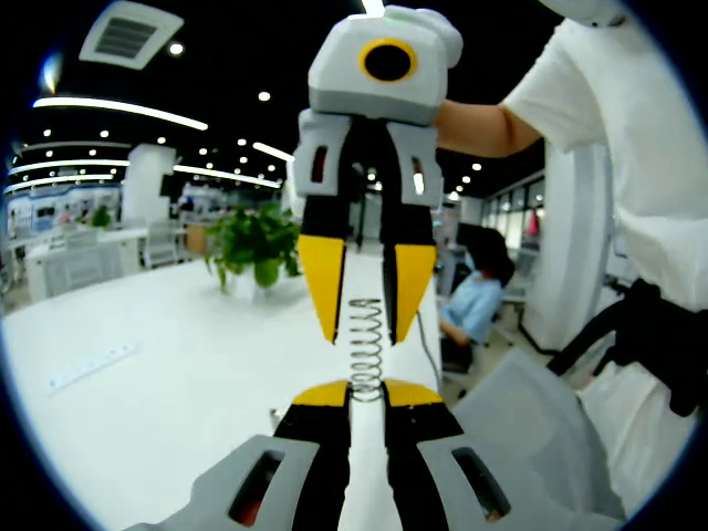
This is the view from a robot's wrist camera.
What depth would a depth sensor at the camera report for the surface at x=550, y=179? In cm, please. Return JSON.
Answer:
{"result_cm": 196.4}
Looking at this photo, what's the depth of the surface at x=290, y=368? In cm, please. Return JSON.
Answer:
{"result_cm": 39.2}
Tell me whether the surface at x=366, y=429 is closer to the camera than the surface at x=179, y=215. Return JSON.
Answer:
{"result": true}
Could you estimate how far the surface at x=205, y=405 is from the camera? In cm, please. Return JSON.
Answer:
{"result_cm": 24.9}
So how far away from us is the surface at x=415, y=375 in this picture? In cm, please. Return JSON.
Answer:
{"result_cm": 41.4}
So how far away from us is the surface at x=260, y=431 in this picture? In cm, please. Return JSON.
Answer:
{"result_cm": 23.8}
